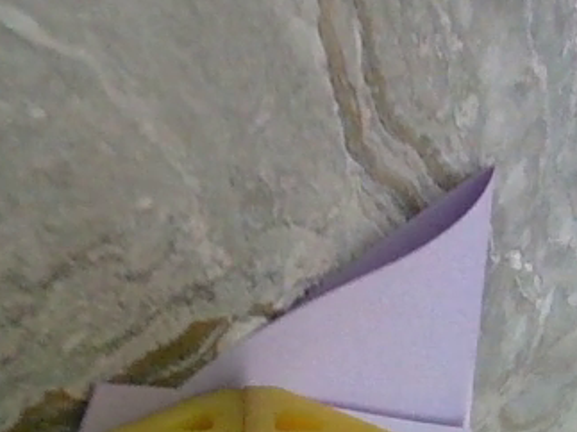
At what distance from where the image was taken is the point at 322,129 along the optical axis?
0.285 feet

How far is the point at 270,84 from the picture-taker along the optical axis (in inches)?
3.04

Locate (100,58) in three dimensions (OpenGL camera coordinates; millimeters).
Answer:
(-17, 14, -60)

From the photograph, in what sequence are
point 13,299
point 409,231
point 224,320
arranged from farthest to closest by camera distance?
point 409,231 > point 224,320 > point 13,299

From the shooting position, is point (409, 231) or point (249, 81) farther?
point (409, 231)

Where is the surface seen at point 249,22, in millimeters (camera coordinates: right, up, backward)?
(-4, 20, -71)

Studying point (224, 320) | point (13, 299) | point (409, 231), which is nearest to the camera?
point (13, 299)

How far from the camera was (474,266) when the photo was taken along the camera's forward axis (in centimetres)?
13.2

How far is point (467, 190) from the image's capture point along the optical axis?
121mm

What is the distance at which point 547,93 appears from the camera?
0.131 metres

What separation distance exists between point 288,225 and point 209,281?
0.013 meters

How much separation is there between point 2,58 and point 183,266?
32mm

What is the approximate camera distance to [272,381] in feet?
0.321

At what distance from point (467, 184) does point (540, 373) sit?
9.2 cm

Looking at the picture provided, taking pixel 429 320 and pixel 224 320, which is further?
pixel 429 320

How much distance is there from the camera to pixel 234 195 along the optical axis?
0.262 feet

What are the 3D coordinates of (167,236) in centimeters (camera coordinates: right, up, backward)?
(-1.3, -0.2, -7.4)

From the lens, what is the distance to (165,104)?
0.067m

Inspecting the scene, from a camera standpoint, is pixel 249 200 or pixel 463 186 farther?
pixel 463 186

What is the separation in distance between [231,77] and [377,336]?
0.058 m

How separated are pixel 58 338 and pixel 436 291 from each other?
0.075 m

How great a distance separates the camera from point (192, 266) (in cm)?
7.9
